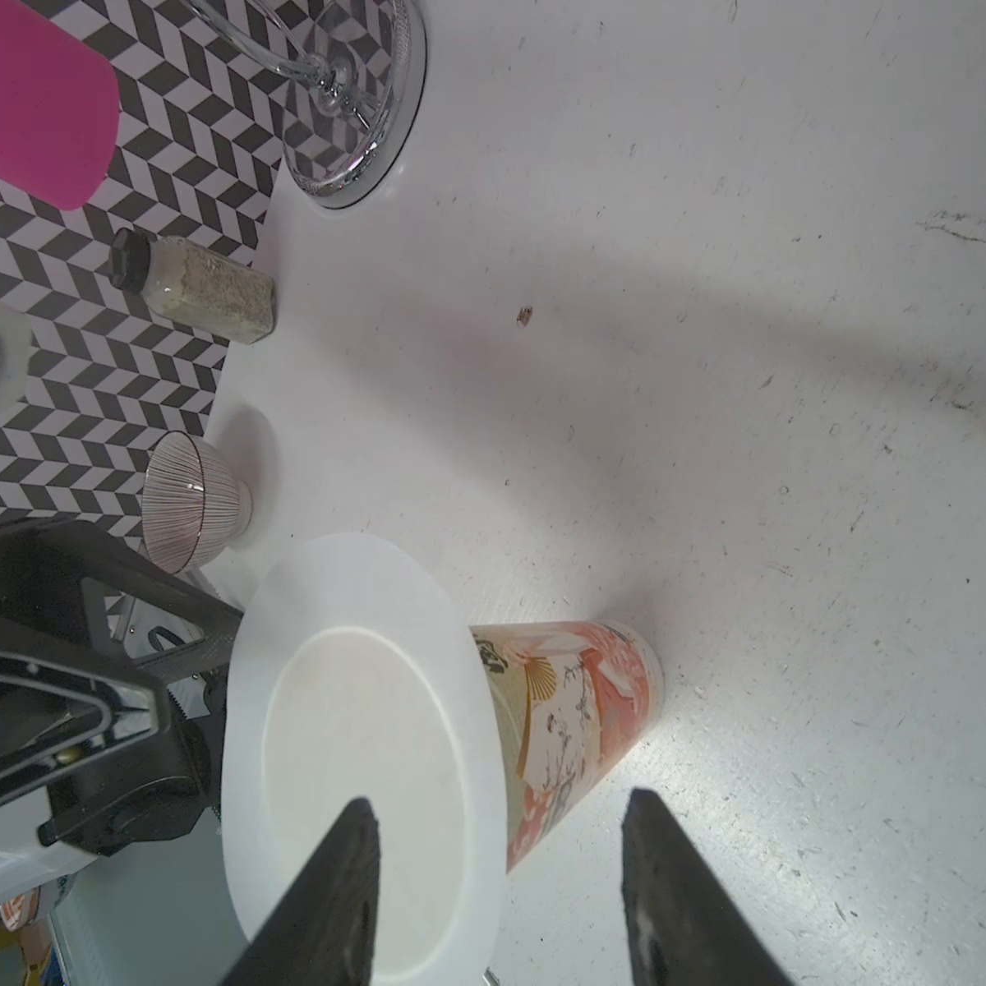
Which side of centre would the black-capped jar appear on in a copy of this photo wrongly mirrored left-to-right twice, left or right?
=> left
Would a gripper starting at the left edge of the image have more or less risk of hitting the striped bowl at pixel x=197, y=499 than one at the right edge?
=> more
